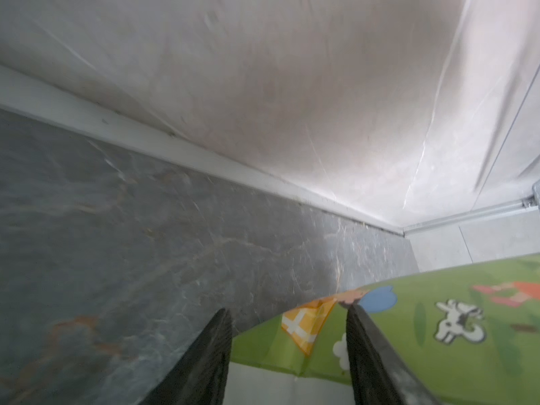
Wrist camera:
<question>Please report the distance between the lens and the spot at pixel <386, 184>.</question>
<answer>In camera coordinates, the spot at pixel <386, 184> has a depth of 0.340 meters.</answer>
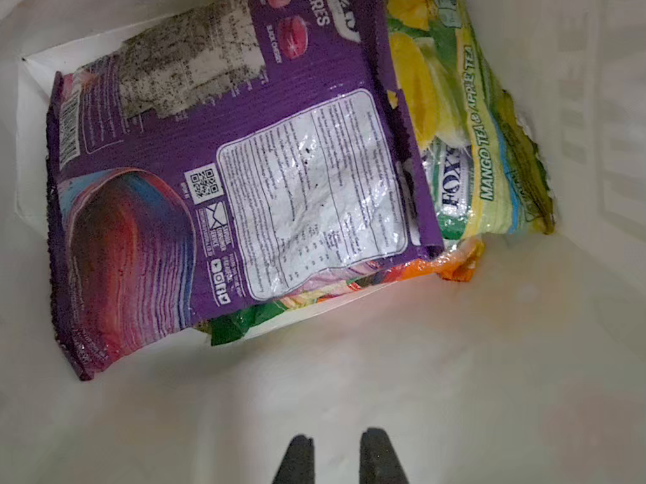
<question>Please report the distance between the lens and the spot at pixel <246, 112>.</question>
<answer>In camera coordinates, the spot at pixel <246, 112> has a depth of 0.164 meters.</answer>
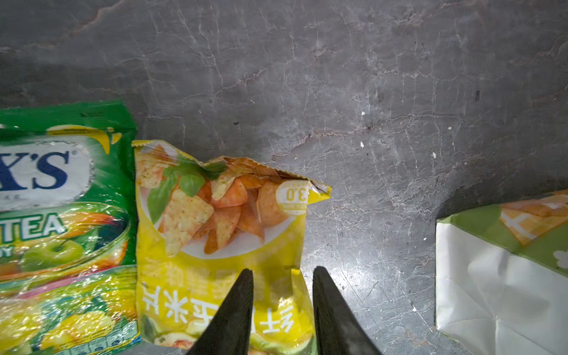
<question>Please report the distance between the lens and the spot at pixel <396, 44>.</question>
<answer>In camera coordinates, the spot at pixel <396, 44> has a depth of 0.164 meters.</answer>
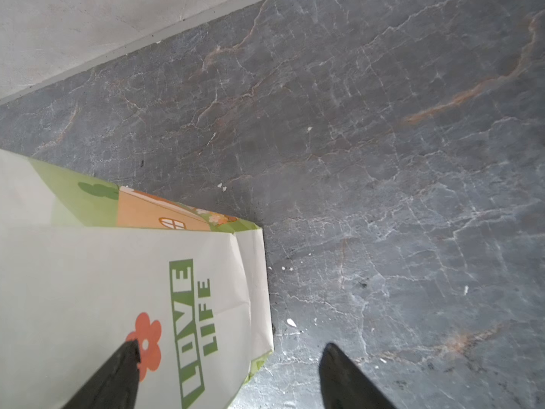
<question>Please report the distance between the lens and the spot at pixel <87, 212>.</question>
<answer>In camera coordinates, the spot at pixel <87, 212> has a depth of 0.099 meters.</answer>
